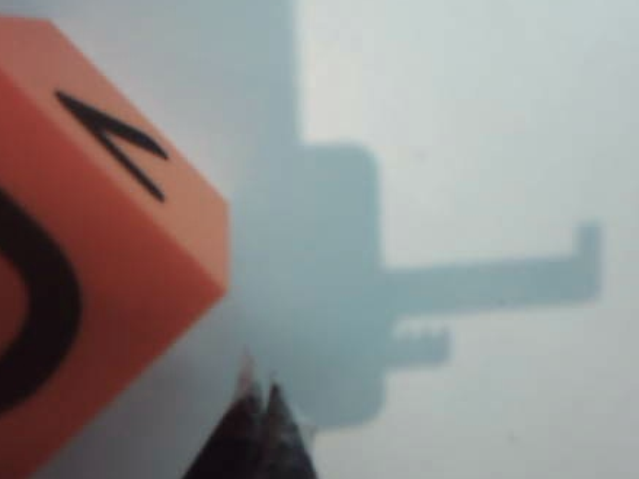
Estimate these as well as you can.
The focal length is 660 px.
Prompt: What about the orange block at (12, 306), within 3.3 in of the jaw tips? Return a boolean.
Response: True

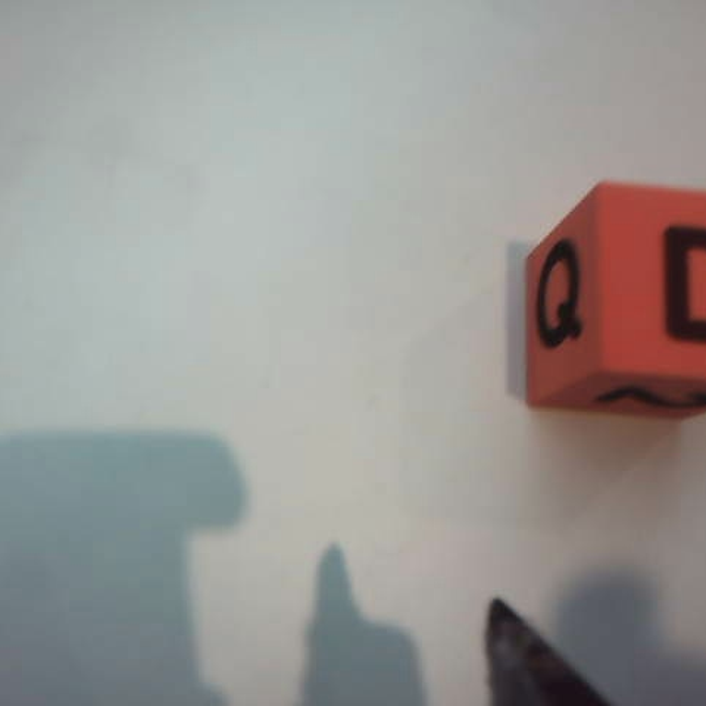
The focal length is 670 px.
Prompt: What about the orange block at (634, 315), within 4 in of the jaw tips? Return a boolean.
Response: False

